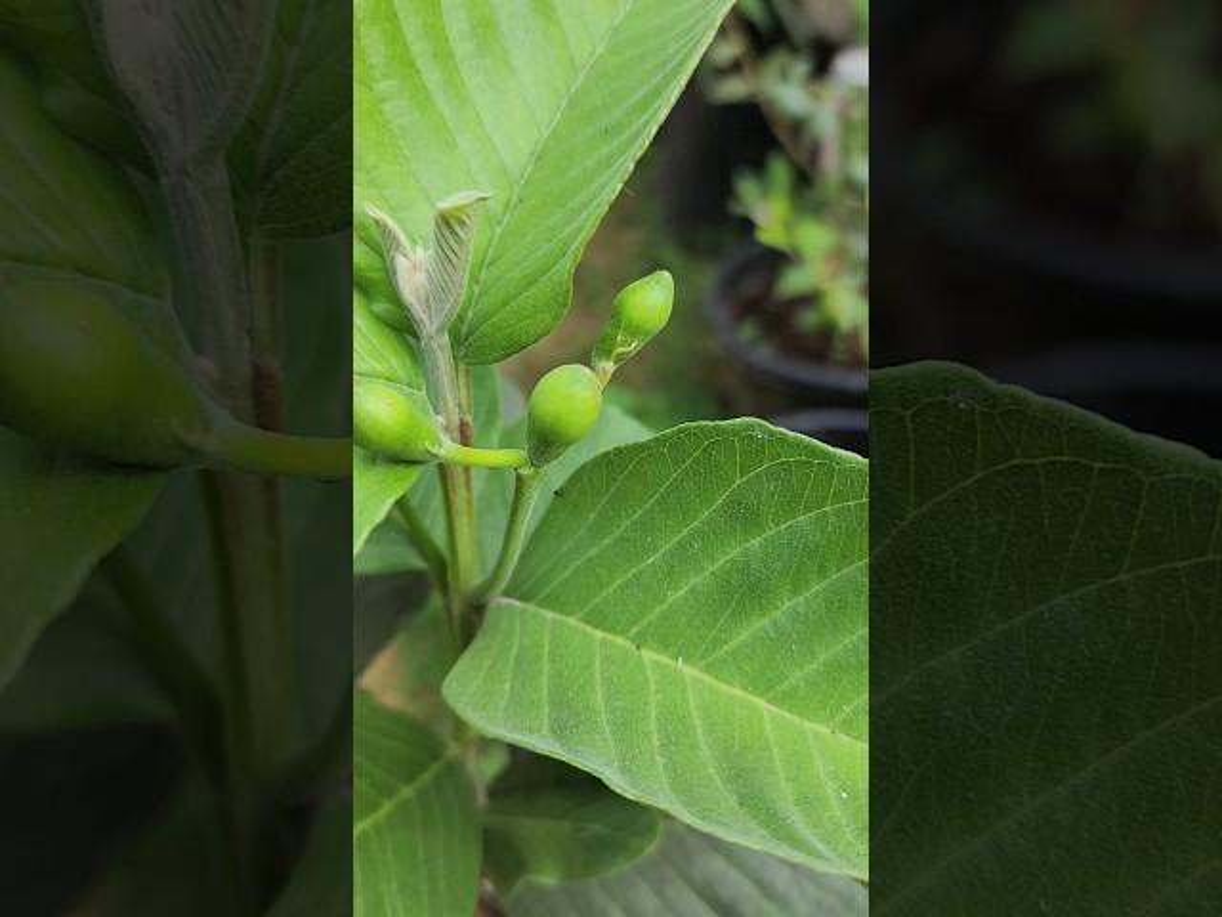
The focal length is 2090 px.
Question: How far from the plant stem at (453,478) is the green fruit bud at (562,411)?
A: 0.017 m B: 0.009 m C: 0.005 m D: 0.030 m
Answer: D

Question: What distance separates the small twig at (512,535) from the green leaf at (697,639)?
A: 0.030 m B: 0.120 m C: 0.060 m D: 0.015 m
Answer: A

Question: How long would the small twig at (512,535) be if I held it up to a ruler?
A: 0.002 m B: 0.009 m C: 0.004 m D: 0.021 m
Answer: D

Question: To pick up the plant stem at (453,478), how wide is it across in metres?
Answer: 0.004 m

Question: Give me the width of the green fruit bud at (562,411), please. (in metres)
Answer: 0.009 m

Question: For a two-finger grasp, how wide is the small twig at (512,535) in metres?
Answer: 0.003 m

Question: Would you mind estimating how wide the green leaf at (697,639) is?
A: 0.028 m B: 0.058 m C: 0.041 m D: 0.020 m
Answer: B

